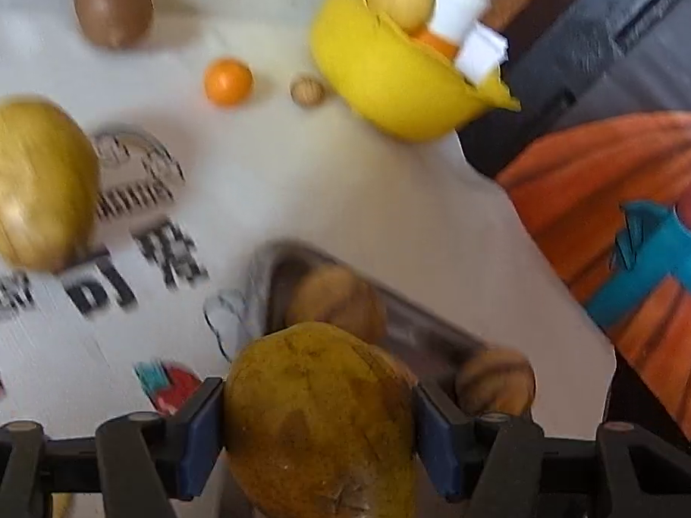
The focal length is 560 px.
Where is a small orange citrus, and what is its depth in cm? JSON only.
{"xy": [229, 83], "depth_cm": 35.8}
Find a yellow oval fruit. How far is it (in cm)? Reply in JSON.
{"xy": [34, 183], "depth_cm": 17.7}
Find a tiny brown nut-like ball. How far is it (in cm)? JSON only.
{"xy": [309, 88], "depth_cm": 43.8}
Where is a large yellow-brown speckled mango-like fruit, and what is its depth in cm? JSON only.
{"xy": [322, 429], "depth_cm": 12.2}
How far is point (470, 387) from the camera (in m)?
0.310
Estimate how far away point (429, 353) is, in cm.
33.9
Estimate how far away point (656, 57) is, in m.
0.654
